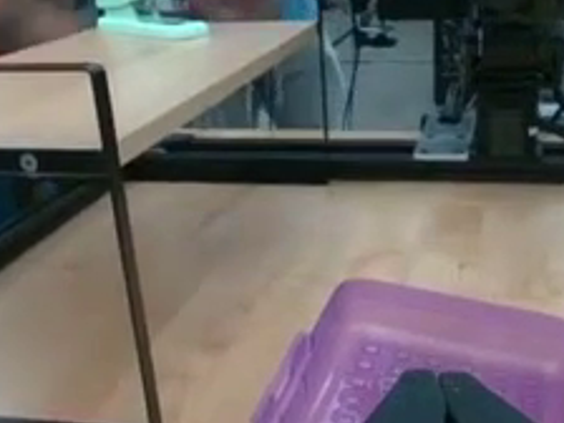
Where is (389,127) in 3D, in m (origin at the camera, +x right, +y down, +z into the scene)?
(0.110, -0.085, 0.829)

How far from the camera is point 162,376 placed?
45.2 cm

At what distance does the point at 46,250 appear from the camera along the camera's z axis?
2.141 ft

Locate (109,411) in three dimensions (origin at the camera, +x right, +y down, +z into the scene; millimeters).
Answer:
(-87, 103, 423)

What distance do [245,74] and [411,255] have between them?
17.4cm

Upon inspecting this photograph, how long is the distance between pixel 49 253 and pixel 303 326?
0.811ft

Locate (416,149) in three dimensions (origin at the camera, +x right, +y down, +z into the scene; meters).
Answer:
(0.127, -0.057, 0.756)

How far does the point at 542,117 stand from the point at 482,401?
0.707 m

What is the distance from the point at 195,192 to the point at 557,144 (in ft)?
1.101

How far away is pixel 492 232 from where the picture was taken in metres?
0.608

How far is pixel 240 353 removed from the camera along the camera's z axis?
468 millimetres

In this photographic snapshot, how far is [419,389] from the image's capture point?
0.097 m

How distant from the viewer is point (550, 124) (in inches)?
29.02

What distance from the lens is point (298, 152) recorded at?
0.790 meters

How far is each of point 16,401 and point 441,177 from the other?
1.411ft

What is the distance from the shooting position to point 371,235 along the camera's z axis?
24.51 inches

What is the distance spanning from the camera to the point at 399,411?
3.52 inches

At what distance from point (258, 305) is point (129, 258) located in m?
0.173
